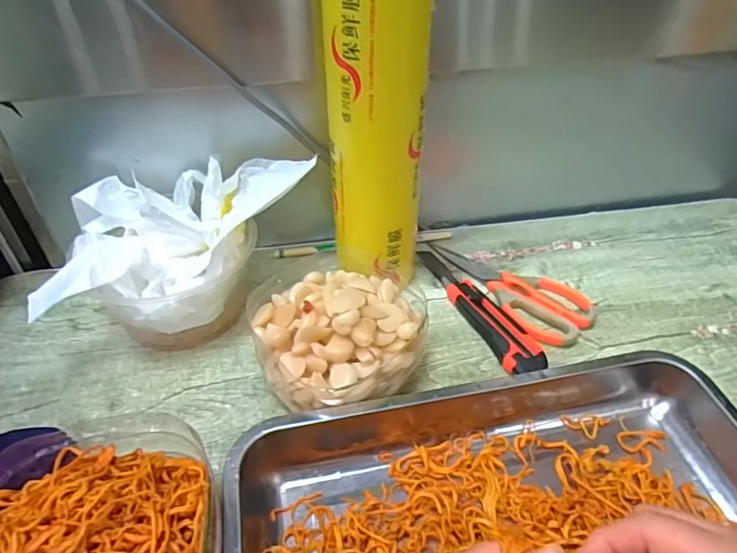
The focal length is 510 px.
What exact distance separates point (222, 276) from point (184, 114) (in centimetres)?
19.9

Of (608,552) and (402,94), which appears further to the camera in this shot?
(402,94)

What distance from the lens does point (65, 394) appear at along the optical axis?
1.530 feet

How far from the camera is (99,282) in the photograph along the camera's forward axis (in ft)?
1.435

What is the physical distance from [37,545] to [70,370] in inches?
9.21

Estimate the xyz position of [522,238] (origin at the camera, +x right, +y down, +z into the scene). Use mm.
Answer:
(197, -48, 645)

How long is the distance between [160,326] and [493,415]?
30.8 cm

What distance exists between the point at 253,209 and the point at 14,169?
25.7 centimetres

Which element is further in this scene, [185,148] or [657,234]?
[657,234]

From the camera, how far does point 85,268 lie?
1.452ft

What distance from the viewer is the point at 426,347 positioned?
0.505 m

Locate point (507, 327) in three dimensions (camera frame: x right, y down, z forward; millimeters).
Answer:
(139, 51, 508)

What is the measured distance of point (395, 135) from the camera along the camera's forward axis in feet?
1.475

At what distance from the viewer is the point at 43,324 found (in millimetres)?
533

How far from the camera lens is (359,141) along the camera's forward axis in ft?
1.475

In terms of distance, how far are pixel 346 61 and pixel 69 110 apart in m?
0.276

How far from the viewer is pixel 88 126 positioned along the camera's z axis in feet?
1.635

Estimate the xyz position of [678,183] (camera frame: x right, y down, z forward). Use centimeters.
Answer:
(49.1, -14.7, 80.1)

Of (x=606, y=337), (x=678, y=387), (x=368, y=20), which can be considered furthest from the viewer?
(x=606, y=337)

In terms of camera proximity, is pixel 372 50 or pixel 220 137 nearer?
pixel 372 50

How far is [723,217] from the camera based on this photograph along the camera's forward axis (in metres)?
0.682

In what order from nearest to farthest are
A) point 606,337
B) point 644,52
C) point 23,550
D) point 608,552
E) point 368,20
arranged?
point 608,552
point 23,550
point 368,20
point 606,337
point 644,52

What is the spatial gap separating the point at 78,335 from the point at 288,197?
27.3cm
